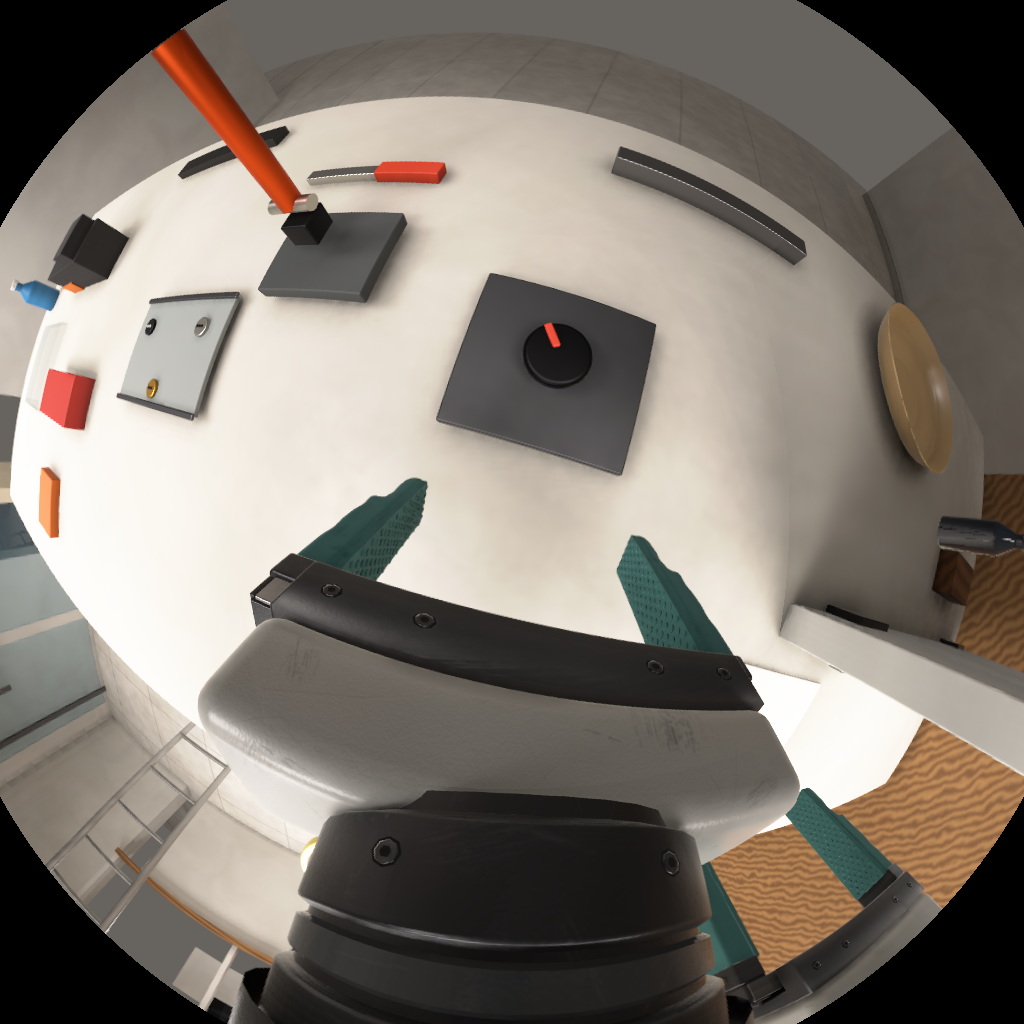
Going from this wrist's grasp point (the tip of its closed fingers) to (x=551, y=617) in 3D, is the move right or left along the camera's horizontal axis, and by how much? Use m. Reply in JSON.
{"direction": "right", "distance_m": 0.026}

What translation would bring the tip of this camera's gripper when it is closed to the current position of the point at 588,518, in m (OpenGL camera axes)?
(0.055, 0.003, -0.098)

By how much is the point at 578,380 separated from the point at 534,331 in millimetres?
49

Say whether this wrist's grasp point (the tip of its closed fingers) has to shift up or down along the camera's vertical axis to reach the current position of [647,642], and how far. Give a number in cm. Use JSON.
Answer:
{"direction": "down", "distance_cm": 4.5}

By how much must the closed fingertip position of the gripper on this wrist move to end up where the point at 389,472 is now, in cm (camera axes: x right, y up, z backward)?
(-10.9, 4.1, -9.3)

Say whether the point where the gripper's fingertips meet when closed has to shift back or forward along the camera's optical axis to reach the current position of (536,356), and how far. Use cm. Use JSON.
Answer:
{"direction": "forward", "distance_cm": 4.9}

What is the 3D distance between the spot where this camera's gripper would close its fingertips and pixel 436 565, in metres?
0.125

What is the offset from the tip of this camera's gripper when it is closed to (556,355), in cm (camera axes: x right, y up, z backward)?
(2.4, 12.0, -4.9)

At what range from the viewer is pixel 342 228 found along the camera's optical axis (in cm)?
23.4

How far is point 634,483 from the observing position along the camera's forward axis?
282 millimetres

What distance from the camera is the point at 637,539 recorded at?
0.582 ft

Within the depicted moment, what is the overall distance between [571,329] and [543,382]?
0.156 feet

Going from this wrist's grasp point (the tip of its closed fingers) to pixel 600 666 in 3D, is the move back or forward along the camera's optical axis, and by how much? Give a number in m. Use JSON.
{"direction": "back", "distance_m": 0.120}

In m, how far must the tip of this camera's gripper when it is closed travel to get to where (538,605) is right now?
0.123

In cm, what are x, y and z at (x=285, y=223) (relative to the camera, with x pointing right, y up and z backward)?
(-18.9, 24.1, -18.1)

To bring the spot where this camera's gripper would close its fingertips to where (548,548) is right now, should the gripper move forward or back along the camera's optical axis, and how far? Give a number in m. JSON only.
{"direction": "forward", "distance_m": 0.098}

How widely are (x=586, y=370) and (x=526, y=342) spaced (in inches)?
1.87

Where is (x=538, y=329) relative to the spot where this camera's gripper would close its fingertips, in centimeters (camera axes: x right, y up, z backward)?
(1.2, 14.1, -4.8)

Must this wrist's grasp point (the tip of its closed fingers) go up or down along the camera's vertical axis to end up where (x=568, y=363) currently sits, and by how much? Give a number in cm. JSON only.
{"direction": "up", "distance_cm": 11.5}

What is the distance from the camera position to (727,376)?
27.8 centimetres
